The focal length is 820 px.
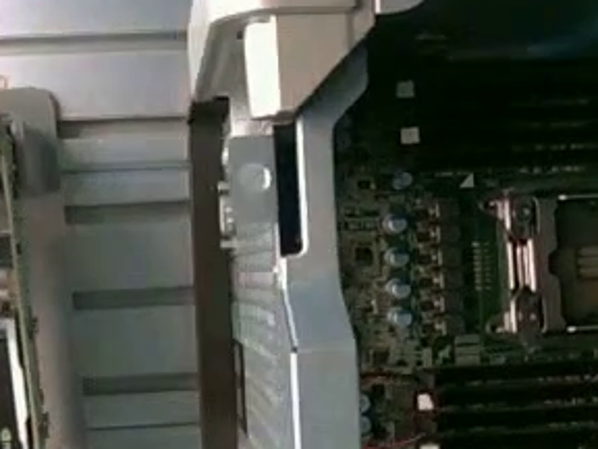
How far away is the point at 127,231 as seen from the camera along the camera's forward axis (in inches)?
14.77

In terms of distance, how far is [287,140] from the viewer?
23.2cm

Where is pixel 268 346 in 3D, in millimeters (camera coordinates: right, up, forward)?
(-10, -37, 251)

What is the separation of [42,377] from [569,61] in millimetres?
278

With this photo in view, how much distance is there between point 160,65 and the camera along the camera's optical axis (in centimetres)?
38.3

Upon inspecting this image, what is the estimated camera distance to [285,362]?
220 millimetres

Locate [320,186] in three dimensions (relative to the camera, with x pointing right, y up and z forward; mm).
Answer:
(5, 11, 232)

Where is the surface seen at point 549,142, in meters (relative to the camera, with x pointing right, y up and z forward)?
(0.111, 0.037, 0.388)

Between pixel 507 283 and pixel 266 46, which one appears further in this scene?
pixel 507 283

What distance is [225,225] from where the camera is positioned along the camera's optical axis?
34.8 cm

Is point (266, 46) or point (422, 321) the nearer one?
point (266, 46)

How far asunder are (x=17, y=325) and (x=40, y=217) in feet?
0.292

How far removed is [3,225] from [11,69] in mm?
74

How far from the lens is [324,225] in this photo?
232 millimetres

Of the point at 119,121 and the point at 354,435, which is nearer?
the point at 354,435

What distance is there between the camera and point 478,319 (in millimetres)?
379

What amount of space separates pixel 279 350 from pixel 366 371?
0.144 m

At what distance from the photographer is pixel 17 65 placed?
37.2 cm

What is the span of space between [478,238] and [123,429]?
0.183 m

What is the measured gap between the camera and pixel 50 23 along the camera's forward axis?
376 mm

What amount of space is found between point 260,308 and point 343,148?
12.3cm
